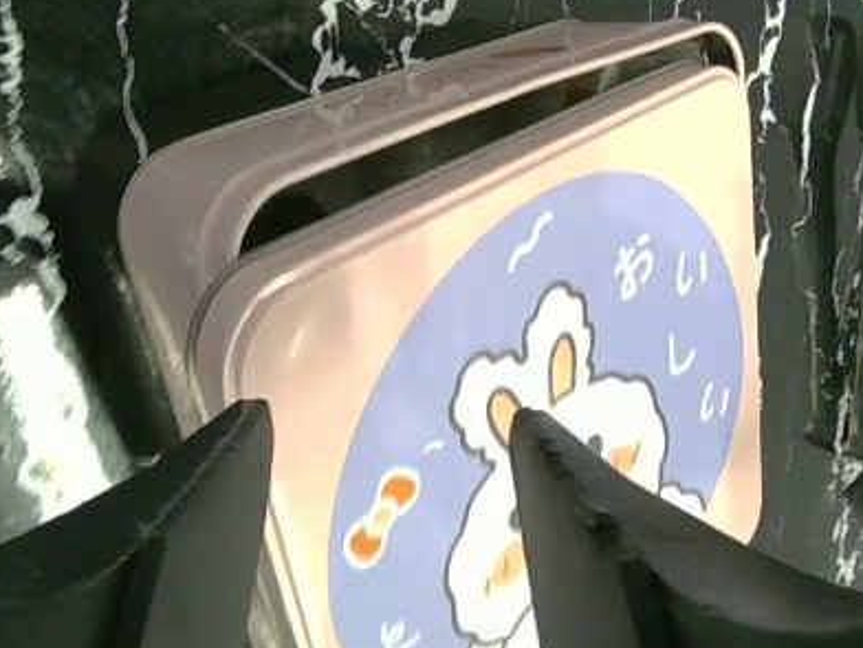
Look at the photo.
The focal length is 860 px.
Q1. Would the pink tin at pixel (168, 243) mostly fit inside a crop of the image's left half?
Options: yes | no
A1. yes

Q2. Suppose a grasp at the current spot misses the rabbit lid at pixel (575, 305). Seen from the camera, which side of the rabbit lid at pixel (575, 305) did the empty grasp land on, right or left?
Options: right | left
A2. left

